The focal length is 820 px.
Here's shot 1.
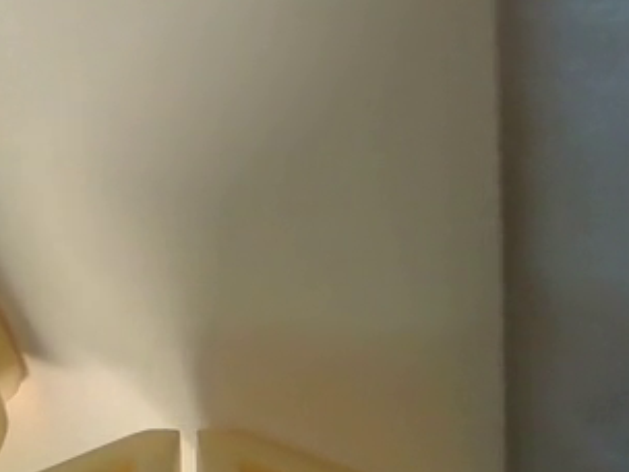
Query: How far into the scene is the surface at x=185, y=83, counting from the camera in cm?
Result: 8 cm or so.
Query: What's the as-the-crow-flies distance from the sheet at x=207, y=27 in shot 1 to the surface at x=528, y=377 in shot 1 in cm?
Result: 4 cm
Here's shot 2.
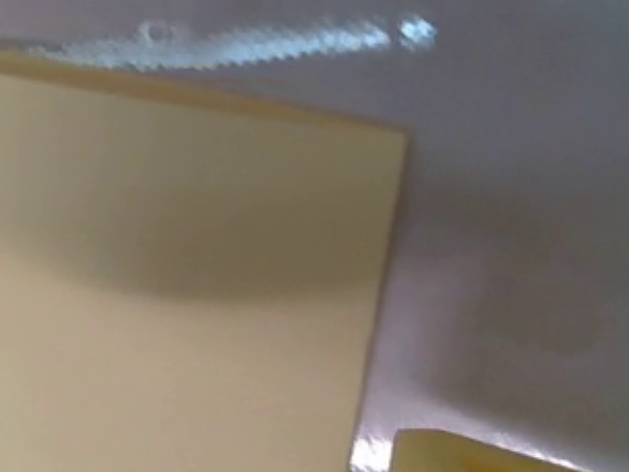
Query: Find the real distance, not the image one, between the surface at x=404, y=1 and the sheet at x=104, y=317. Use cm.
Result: Just about 6 cm.
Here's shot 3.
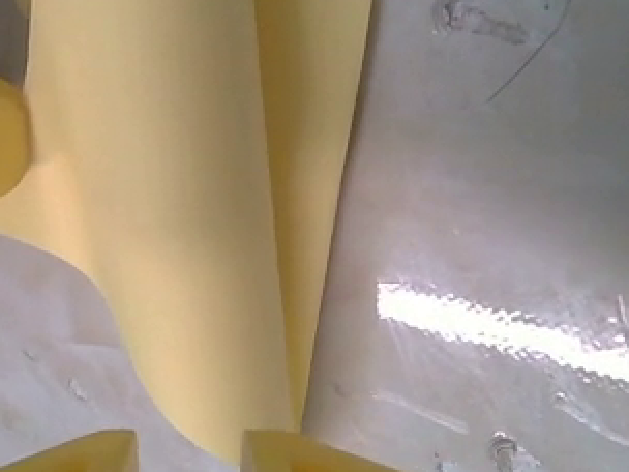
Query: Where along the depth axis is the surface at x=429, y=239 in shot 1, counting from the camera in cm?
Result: Its depth is about 7 cm.
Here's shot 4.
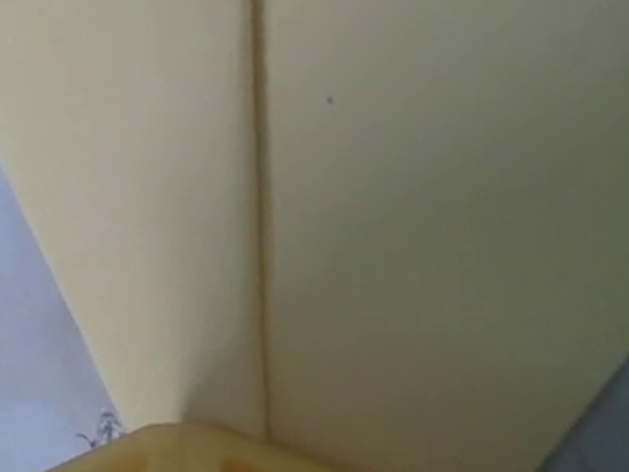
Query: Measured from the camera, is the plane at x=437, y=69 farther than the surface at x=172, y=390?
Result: no
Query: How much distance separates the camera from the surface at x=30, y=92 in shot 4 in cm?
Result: It's roughly 8 cm from the lens.
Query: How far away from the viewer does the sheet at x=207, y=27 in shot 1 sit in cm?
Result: That's 7 cm.
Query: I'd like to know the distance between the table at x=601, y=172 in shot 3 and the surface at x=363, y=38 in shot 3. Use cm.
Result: Estimated: 4 cm.
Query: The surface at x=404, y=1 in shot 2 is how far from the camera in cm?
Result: Close to 9 cm.
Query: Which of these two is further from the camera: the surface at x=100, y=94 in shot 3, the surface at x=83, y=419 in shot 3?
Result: That would be the surface at x=83, y=419 in shot 3.
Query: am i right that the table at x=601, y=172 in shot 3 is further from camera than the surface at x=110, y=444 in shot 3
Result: yes
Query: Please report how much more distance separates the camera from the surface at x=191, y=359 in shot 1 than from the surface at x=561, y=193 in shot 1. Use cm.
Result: 3 cm, approximately.
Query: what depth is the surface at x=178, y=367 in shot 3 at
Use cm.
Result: Roughly 14 cm.
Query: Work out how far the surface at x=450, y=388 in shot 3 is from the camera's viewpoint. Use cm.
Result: Somewhere near 14 cm.
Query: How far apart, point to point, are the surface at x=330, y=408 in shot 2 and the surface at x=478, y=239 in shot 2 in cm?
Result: ~3 cm
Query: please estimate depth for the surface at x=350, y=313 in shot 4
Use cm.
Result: Around 7 cm.
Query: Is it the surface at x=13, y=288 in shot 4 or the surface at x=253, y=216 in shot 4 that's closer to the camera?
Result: The surface at x=253, y=216 in shot 4.
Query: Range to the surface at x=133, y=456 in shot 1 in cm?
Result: 8 cm from the camera.
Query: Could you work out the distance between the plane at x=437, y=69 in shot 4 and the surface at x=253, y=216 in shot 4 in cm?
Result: I get 2 cm.
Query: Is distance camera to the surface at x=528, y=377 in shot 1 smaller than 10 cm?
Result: yes
